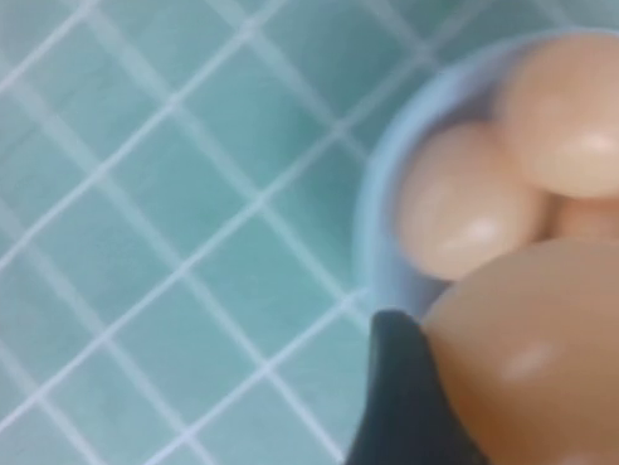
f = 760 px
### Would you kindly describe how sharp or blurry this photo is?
The photo is rather soft and blurry overall.

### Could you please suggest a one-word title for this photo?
Eggs

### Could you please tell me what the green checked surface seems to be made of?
It seems to be made of fabric, like a tablecloth.

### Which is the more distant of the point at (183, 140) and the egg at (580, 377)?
point at (183, 140)

